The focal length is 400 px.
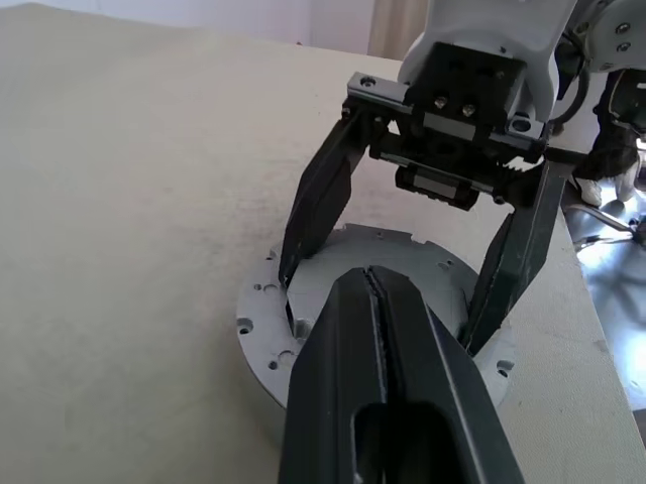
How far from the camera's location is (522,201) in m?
0.138

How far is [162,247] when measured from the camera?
19.5 cm

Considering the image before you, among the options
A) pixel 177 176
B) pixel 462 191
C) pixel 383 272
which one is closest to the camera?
pixel 383 272

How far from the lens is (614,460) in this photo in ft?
0.438

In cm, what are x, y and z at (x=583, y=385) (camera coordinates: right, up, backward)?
(10.1, -5.6, -15.4)

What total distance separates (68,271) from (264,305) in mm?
108

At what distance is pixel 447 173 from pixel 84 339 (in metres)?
0.153

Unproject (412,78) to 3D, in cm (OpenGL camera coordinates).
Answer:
(3.3, 6.1, -14.8)

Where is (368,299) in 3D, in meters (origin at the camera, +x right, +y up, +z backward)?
(0.008, -0.011, -0.074)

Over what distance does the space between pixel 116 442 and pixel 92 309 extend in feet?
0.197

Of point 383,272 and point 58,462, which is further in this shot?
point 58,462

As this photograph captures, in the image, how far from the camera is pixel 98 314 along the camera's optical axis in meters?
0.161

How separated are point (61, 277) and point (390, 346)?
16.8 cm

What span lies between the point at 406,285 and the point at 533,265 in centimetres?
5.8

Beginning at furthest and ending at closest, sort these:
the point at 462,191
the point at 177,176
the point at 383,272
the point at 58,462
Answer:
the point at 177,176
the point at 462,191
the point at 58,462
the point at 383,272

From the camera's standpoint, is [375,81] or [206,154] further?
[206,154]

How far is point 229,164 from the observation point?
26.0 cm

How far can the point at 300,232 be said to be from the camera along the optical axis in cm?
13.6

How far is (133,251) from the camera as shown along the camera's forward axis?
0.191 metres

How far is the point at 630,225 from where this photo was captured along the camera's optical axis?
1.280 metres

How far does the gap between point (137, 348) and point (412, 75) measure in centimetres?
14.6

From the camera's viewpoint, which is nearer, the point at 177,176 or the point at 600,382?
the point at 600,382

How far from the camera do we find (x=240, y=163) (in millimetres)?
262
